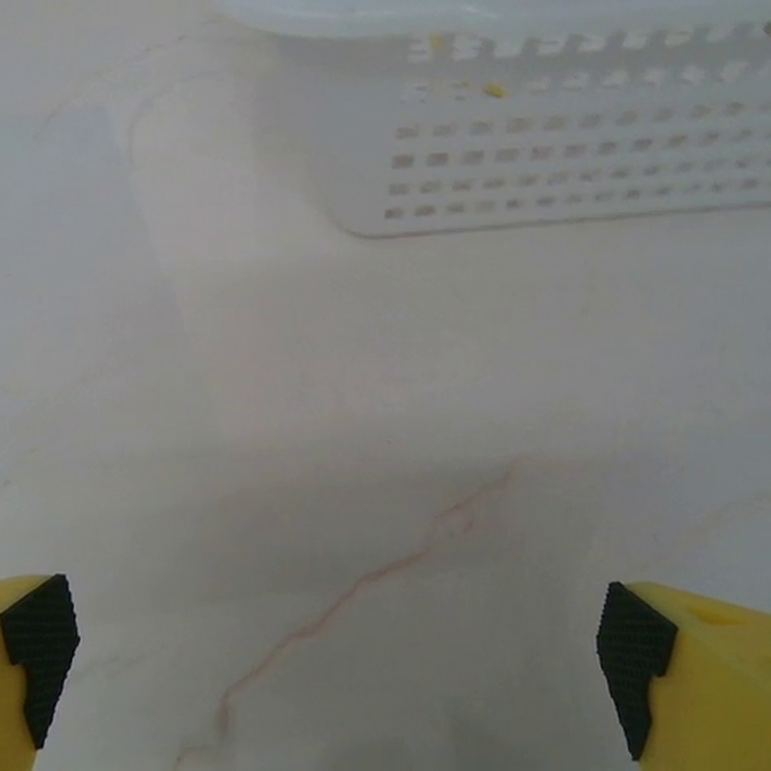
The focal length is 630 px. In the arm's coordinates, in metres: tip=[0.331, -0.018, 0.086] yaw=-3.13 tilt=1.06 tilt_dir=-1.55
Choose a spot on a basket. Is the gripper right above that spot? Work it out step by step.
Basket: pixel (447, 116)
Going straight down, the gripper lands at: (339, 687)
Gap right in the image: about 0.028 m
Gap up in the image: about 0.127 m
Image right, in the arm's axes = (cos(yaw), sin(yaw)) = (cos(-3.13), sin(-3.13)) = (-1.000, -0.012)
Image up, in the arm's axes = (-sin(yaw), cos(yaw)) = (0.012, -1.000)
Move = gap right * image right + gap up * image up = 0.028 * (-1.000, -0.012) + 0.127 * (0.012, -1.000) = (-0.026, -0.127) m
Goal = tip + move = (0.331, -0.018) + (-0.026, -0.127) = (0.305, -0.145) m
Length of the move = sqrt((-0.026)^2 + (-0.127)^2) = 0.130 m
Lined up (within 0.02 m)? 0.130 >= 0.02, so no
